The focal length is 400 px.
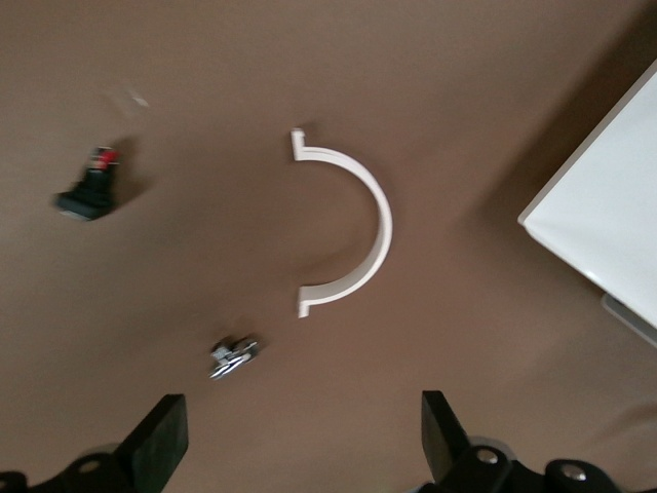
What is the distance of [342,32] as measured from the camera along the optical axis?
1.091 feet

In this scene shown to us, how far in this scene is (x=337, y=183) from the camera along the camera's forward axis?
15.26 inches

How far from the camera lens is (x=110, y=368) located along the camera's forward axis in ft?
1.506

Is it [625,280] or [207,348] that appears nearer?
[625,280]

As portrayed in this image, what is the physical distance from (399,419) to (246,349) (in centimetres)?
23.6

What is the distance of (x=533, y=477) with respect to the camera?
102mm

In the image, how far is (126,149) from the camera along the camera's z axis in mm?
358

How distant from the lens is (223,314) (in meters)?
0.441

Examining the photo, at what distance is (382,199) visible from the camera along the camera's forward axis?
0.383m

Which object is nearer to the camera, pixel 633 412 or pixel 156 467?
pixel 156 467

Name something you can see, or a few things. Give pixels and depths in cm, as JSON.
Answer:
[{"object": "white curved strip", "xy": [385, 227], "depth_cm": 39.7}]

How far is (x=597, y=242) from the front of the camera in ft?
1.144

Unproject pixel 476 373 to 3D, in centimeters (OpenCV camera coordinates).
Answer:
(18.7, 15.8, 51.1)

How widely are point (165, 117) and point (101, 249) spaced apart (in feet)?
0.495

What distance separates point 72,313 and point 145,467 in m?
0.380

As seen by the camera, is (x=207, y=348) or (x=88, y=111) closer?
(x=88, y=111)

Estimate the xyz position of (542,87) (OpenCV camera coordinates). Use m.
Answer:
(0.195, -0.151, 0.365)

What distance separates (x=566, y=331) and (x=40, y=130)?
60.4cm
